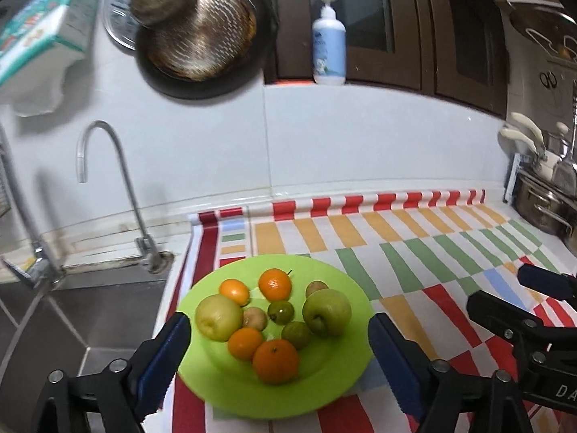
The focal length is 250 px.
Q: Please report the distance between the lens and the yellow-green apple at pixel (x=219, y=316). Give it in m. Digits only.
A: 0.23
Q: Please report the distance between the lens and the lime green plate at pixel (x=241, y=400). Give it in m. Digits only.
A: 0.18
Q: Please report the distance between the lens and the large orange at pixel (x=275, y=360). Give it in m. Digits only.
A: 0.19
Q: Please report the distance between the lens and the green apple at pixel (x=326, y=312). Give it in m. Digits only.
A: 0.23
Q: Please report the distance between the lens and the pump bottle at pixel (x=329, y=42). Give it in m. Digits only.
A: 0.31
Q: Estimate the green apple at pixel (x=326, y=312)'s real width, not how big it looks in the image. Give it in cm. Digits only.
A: 5
